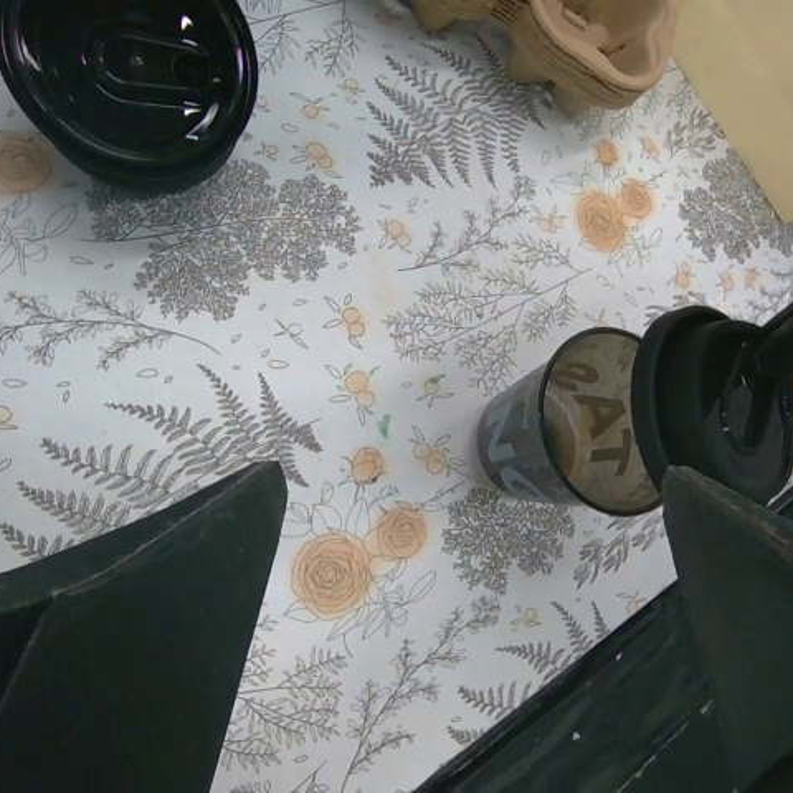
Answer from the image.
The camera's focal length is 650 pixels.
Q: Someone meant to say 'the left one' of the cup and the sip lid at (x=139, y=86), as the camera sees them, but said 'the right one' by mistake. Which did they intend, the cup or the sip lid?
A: The sip lid.
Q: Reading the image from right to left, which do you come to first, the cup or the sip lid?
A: The cup.
